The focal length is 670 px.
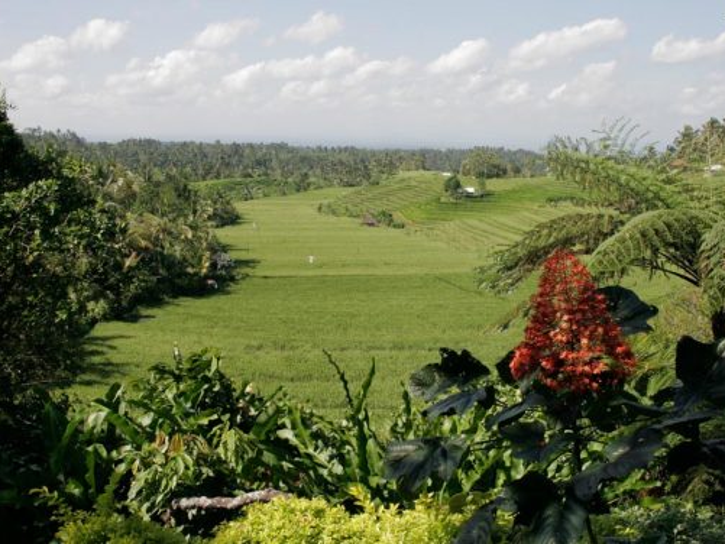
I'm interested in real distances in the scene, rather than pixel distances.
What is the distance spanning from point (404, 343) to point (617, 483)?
26.0m

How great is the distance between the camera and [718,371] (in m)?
1.70

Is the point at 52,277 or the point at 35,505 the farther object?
the point at 52,277

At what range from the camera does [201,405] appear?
4260mm

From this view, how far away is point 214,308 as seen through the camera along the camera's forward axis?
3768 cm

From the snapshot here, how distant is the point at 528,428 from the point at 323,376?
906 inches

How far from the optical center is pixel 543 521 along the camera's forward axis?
164 cm

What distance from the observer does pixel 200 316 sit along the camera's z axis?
116 feet

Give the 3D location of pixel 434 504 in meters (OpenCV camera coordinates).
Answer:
(0.33, 1.04, 2.98)

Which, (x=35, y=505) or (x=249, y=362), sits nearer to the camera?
(x=35, y=505)

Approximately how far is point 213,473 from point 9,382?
5855mm

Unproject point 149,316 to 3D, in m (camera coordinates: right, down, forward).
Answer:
(-11.11, 2.31, 35.14)

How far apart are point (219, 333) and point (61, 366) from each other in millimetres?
22134

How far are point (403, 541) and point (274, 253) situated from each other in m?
56.7

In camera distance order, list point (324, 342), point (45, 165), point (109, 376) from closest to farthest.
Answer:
point (45, 165), point (109, 376), point (324, 342)

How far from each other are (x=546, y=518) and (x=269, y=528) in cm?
160

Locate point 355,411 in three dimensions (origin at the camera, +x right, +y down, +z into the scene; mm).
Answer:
(-40, 788, 3757)

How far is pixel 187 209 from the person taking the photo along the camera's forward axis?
54744 millimetres

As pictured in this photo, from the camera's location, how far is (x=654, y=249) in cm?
404

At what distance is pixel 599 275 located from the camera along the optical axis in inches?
160

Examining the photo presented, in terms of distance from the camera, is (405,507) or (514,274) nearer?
(405,507)

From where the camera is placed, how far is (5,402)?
7345 mm

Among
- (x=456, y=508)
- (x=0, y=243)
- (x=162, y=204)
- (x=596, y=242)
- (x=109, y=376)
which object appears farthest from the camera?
(x=162, y=204)
